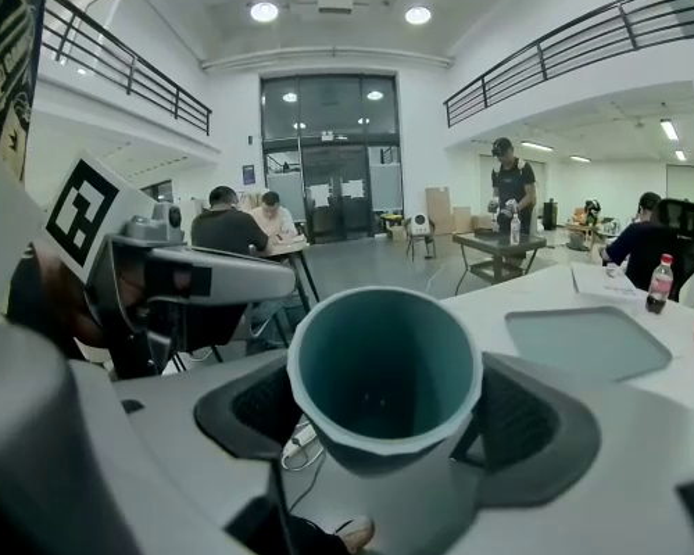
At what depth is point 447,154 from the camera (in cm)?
453.3

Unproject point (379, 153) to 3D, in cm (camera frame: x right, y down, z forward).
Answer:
(75.9, -321.5, 480.6)

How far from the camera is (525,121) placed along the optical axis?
2.116 m

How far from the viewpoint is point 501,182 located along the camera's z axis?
1.549 metres

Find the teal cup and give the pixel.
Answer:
[385,369]

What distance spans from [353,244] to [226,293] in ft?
15.902

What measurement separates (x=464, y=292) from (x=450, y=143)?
439.7cm

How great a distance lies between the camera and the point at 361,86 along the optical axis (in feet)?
13.698

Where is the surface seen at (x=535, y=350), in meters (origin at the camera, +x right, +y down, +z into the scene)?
(0.344, 0.152, 0.293)

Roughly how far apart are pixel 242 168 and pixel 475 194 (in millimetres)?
6188

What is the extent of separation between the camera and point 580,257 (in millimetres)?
2464

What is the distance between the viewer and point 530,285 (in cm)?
51.1

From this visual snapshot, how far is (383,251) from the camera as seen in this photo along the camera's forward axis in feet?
13.156

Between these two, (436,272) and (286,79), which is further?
(286,79)

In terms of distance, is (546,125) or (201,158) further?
(201,158)

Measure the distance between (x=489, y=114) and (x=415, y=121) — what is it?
2.015 m

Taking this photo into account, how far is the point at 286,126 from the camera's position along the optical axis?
4442 millimetres
